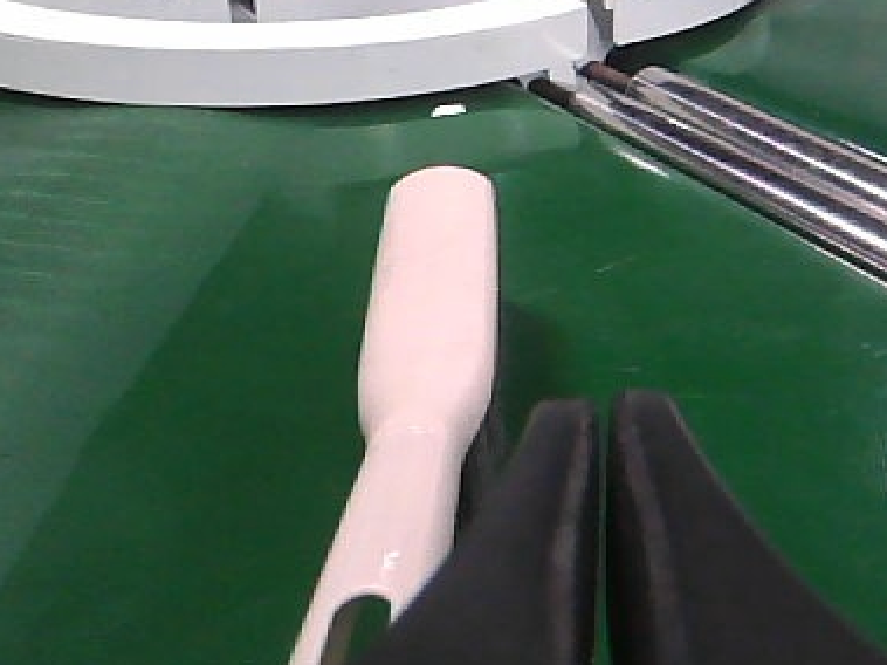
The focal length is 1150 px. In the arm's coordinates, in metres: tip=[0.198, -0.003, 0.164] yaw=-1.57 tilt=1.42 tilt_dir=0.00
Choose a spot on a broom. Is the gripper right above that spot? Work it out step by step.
Broom: pixel (434, 303)
Where the gripper would land: below the image
Error right in the image ≈ -0.042 m
Error up in the image ≈ 0.187 m
Image right, in the arm's axes = (cos(yaw), sin(yaw)) = (cos(-1.57), sin(-1.57)) = (0.001, -1.000)
Image up, in the arm's axes = (-sin(yaw), cos(yaw)) = (1.000, 0.001)
Move = error right × image right + error up × image up = -0.042 × (0.001, -1.000) + 0.187 × (1.000, 0.001) = (0.187, 0.042) m
Goal = tip + move = (0.198, -0.003) + (0.187, 0.042) = (0.385, 0.039) m
Distance to move = √(0.187² + 0.042²) = 0.192 m
Lined up (within 0.02 m)? 0.192 ≥ 0.02, so no
